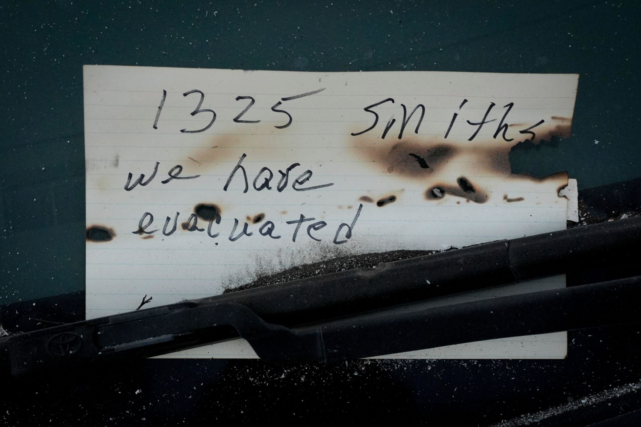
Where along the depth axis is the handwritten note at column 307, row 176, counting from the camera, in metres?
I'd estimate 0.19 metres.
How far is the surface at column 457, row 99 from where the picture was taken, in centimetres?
Close to 19 centimetres.
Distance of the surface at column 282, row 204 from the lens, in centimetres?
I'd say 19 centimetres.
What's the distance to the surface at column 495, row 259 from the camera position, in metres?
That's 0.18 metres.
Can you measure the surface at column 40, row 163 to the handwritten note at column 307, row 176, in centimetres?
Approximately 10 centimetres.
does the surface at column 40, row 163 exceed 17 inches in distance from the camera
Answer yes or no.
No
